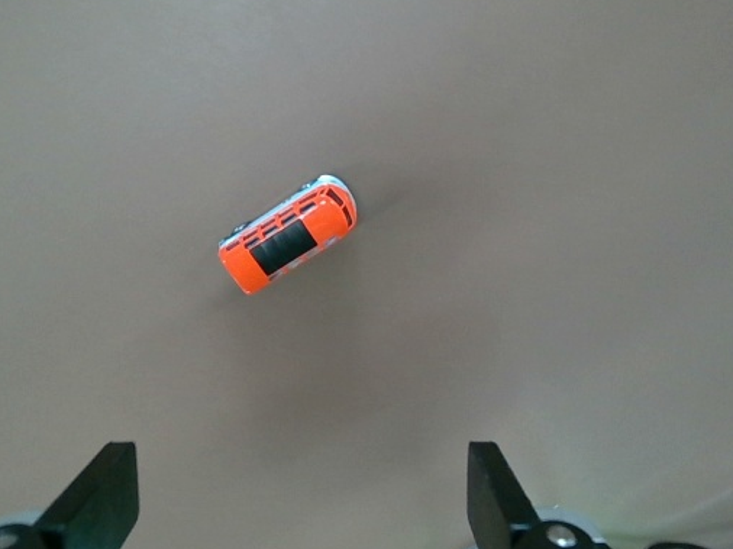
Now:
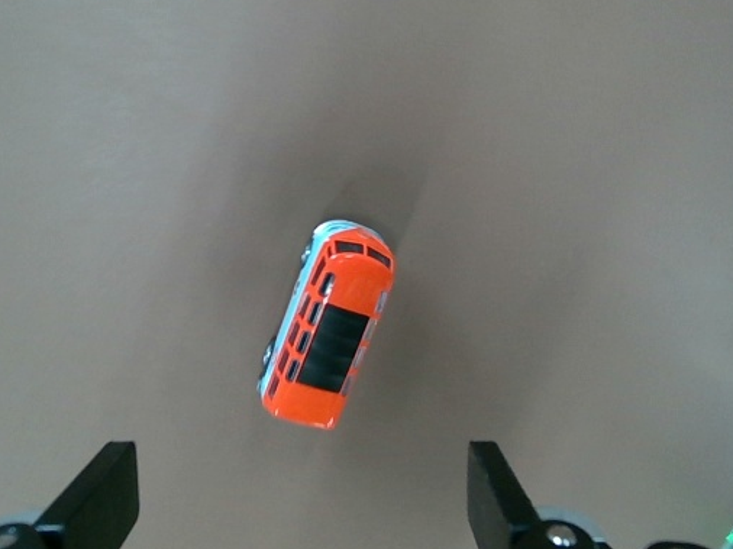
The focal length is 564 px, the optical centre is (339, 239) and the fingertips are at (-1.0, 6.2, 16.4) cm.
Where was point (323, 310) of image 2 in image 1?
[295, 221]
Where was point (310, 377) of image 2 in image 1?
[259, 254]
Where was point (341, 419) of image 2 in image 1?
[258, 293]
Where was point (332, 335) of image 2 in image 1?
[290, 239]
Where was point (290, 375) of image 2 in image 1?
[248, 245]
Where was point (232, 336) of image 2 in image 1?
[223, 204]
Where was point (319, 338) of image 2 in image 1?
[281, 235]
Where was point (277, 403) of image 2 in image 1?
[227, 257]
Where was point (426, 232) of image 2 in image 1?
[384, 224]
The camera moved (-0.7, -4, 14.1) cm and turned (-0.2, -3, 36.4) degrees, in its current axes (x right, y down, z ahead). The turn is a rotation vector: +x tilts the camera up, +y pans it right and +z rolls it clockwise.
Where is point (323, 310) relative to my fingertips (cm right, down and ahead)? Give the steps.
Same point in image 1: (295, 221)
Lens distortion: small
Corrected for the turn = (295, 221) rotated by (0.2, 3, -36.4) degrees = (320, 240)
Shift in y = 240 - 310 = -70 px
Pixels from centre = 240 - 239 = 1 px
Depth = (focal length * move down - pixels from centre * move ahead) / shift = (564 * (-4) - 1 * 14.1) / (-70) = (-2256 - 14.1) / (-70) = -2270.1 / (-70) = 32.4 cm
Right of the camera = (x - centre x) * depth / focal length = (323 - 339) * 32.4 / 564 = -0.9 cm
Down from the camera = (y - centre y) * depth / focal length = (310 - 239) * 32.4 / 564 = 4.1 cm
From the fingertips = (right, down, depth) - fingertips = (-0.9, 4.1, 32.4) - (-1.0, 6.2, 16.4) = (0.1, -2.1, 16.0) cm
Would the fingertips close on that exact spot? no
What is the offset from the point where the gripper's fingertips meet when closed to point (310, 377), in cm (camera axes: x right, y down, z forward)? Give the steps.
Same point in image 1: (259, 254)
Lens distortion: small
Corrected for the turn = (259, 254) rotated by (0.2, 3, -36.4) degrees = (311, 287)
Shift in y = 287 - 377 = -90 px
Pixels from centre = 287 - 239 = 48 px
Depth = (focal length * move down - pixels from centre * move ahead) / shift = (564 * (-4) - 48 * 14.1) / (-90) = (-2256 - 676.8) / (-90) = -2932.8 / (-90) = 32.6 cm
Right of the camera = (x - centre x) * depth / focal length = (310 - 339) * 32.6 / 564 = -1.7 cm
Down from the camera = (y - centre y) * depth / focal length = (377 - 239) * 32.6 / 564 = 8.0 cm
From the fingertips = (right, down, depth) - fingertips = (-1.7, 8.0, 32.6) - (-1.0, 6.2, 16.4) = (-0.7, 1.8, 16.2) cm
Would the fingertips close on that exact spot? no
